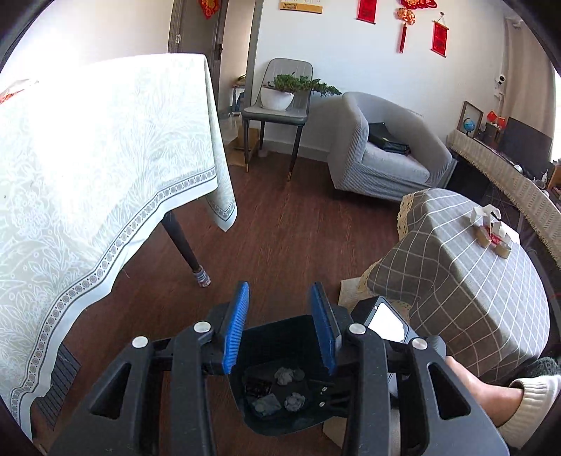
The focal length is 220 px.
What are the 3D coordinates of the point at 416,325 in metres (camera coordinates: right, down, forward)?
(0.214, 0.145, 0.263)

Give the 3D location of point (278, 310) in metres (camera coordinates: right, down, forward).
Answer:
(-0.001, 0.273, 0.724)

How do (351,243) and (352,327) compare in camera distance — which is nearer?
(352,327)

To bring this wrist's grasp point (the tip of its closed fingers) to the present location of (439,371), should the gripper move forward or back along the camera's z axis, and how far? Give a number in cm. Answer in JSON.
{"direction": "back", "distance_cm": 8.3}

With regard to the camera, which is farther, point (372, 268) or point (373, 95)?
point (373, 95)

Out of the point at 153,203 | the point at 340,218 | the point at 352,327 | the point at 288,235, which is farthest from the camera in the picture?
the point at 340,218

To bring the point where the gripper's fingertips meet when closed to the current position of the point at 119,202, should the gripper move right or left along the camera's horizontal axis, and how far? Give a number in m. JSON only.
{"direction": "left", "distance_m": 0.218}

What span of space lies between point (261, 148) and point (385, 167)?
104.8 centimetres

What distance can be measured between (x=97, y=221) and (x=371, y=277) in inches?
19.12

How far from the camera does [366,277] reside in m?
0.437

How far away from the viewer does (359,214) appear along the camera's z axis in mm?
1225

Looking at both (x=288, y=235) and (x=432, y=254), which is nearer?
(x=432, y=254)

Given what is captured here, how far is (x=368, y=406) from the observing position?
4.0 centimetres

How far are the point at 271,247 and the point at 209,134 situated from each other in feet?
2.094

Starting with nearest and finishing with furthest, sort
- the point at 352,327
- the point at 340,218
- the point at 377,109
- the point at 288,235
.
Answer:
the point at 352,327
the point at 288,235
the point at 340,218
the point at 377,109

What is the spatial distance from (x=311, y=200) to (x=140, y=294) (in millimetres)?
1027

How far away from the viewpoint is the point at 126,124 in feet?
0.671

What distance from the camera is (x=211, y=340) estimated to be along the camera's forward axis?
73 millimetres

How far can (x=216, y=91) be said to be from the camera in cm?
221.3

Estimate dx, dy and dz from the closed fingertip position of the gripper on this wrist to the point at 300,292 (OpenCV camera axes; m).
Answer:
(0.081, 0.191, 0.661)

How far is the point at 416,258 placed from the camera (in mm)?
314

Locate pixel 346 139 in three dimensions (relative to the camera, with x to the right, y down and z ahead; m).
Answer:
(0.360, -0.493, 1.029)

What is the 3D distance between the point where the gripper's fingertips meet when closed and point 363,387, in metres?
0.088

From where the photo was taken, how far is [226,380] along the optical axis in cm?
51.8

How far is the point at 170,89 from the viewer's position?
0.251 meters

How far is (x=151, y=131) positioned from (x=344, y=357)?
34.9cm

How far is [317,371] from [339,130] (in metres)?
1.202
